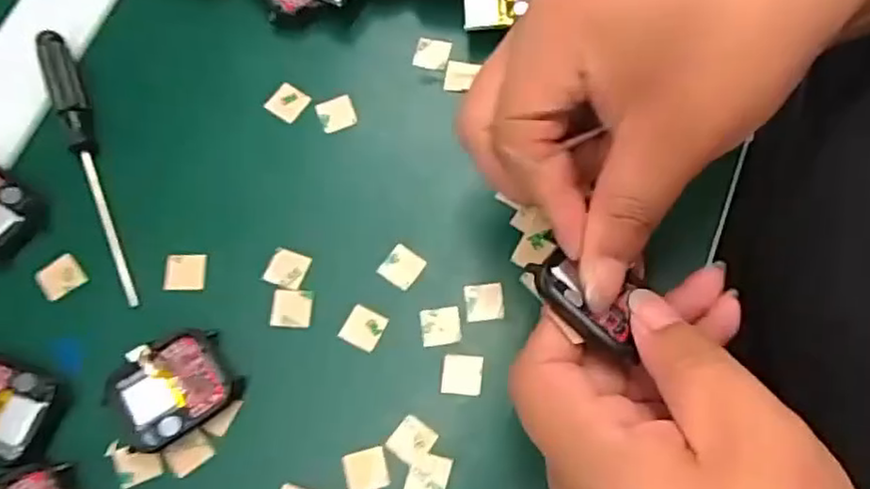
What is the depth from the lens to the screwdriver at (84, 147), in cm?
28.4
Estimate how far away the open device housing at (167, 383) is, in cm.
25.9
